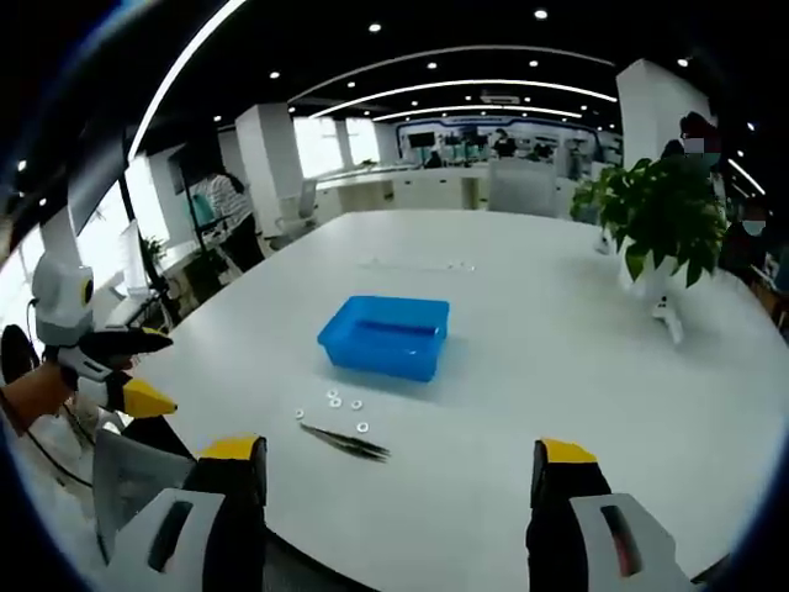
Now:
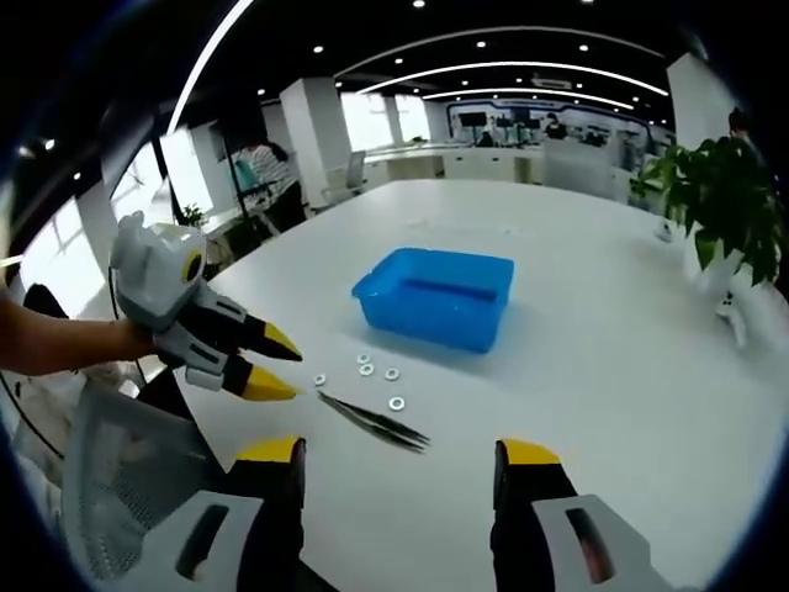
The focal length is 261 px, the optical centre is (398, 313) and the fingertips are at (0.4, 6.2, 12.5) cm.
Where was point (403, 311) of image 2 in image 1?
[361, 352]
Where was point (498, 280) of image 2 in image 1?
[437, 319]
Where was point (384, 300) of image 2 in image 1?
[344, 344]
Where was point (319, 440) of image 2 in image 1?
[305, 461]
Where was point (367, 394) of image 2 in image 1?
[339, 421]
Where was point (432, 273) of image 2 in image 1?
[382, 316]
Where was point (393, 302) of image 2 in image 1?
[352, 345]
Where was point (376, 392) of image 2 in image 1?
[345, 420]
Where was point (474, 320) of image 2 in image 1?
[418, 355]
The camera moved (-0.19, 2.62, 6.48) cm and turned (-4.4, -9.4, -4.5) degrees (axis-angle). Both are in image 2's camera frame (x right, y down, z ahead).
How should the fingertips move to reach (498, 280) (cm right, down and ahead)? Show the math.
Match in image 1: (437, 319)
Lens distortion: small
Without the rotation = (437, 319) rotated by (4.4, 9.4, 4.5) degrees = (482, 304)
Shift in y = 304 - 280 = 24 px
Pixels from centre = 304 - 313 = -9 px
Depth = (focal length · move down - pixels from centre · move ahead) / shift = (261 · 2.62 - (-9) · 6.48) / 24 = (683.82 - (-58.32)) / 24 = 742.14 / 24 = 30.9 cm
Right of the camera ≈ 12.6 cm
Down from the camera ≈ -4.1 cm
Offset = (right, down, depth) - fingertips = (12.6, -4.1, 30.9) - (0.4, 6.2, 12.5) = (12.2, -10.3, 18.4) cm
Between the fingers? no
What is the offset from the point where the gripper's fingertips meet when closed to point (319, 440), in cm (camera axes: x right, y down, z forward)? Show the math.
Match in image 1: (305, 461)
Lens distortion: too large to triangulate
Depth ≈ 20.7 cm
Right of the camera ≈ -7.0 cm
Down from the camera ≈ 11.5 cm
Offset = (right, down, depth) - fingertips = (-7.0, 11.5, 20.7) - (0.4, 6.2, 12.5) = (-7.4, 5.3, 8.2) cm
Between the fingers? no
